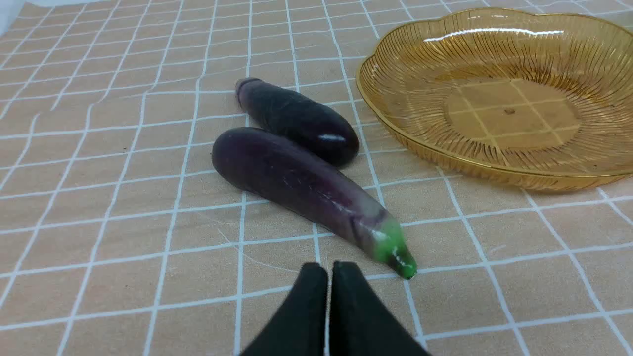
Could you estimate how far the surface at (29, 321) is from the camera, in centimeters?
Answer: Approx. 25.7cm.
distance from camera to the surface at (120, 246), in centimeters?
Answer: Approx. 29.4cm.
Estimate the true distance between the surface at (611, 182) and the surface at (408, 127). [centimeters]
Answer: Approx. 14.4cm.
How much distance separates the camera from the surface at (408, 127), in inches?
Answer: Approx. 14.2in.
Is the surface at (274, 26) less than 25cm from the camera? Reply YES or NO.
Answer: NO.
